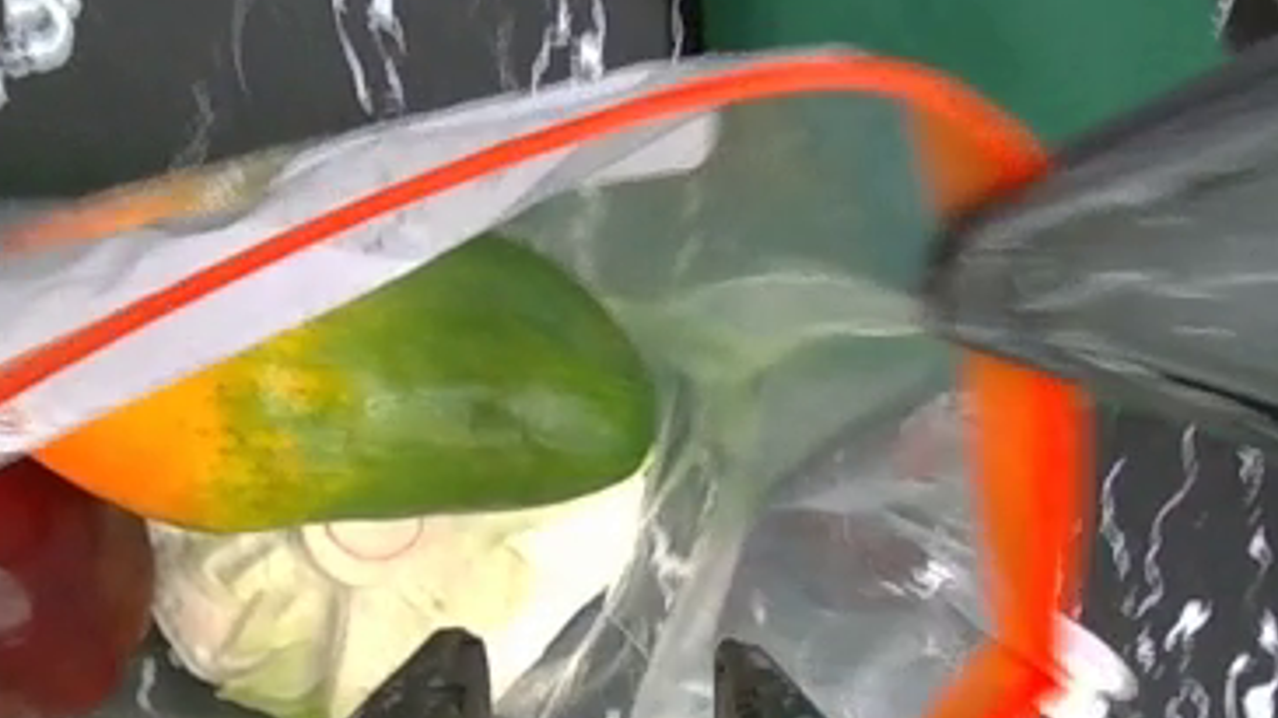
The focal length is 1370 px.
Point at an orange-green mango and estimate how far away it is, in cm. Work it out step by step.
Position in the image: (393, 394)
Endpoints: (192, 532), (617, 326)
Apparent size = sqrt((617 - 192)**2 + (532 - 326)**2) = 472 px
True size ~ 8.4 cm
Distance = focal length * true size / apparent size = 1370 * 8.4 / 472 = 24.4 cm
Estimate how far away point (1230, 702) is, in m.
0.508
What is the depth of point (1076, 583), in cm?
47.9
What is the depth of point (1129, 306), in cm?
12.2
